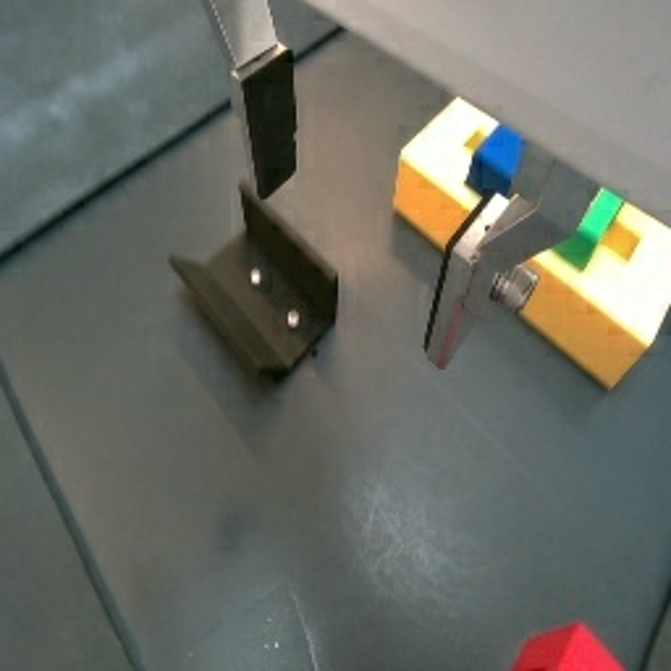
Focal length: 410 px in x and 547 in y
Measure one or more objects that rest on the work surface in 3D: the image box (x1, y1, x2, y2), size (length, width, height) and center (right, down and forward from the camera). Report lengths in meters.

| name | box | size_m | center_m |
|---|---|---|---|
| black metal bracket | [170, 183, 338, 377] | [0.118, 0.088, 0.044] | [-0.070, -0.029, 0.348] |

